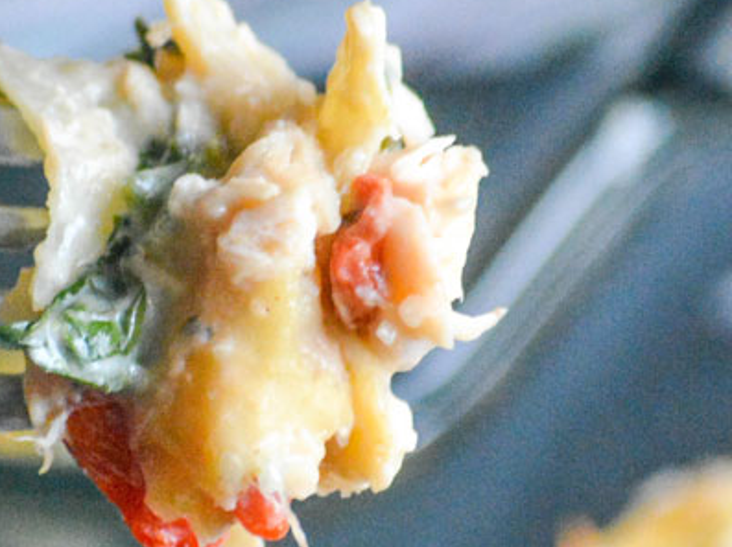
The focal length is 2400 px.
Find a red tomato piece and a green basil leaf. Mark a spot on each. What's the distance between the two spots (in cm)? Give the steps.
Red tomato piece: at (126, 477), depth ≈ 17.2 cm
Green basil leaf: at (107, 290), depth ≈ 16.9 cm
Difference in the image plane ≈ 1.3 cm
Depth difference = 17.2 − 16.9 = 0.3 cm
Total distance = √(difference in the image plane² + depth difference²) = √(1.3² + 0.3²) = 1.3 cm
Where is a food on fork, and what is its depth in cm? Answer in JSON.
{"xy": [231, 275], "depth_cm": 16.5}
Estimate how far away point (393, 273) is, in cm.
16.5
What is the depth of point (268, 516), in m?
0.166
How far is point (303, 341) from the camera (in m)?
0.167
